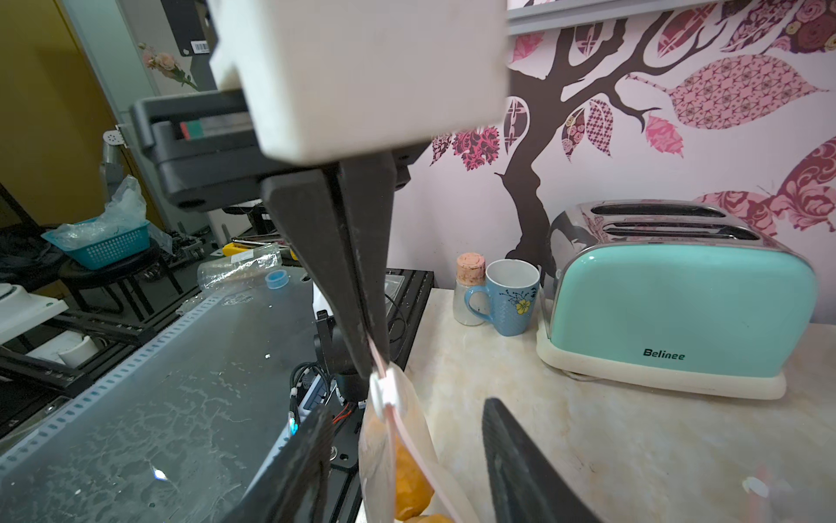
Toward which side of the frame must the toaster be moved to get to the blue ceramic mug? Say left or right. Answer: left
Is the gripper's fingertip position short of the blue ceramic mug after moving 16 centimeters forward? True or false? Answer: true
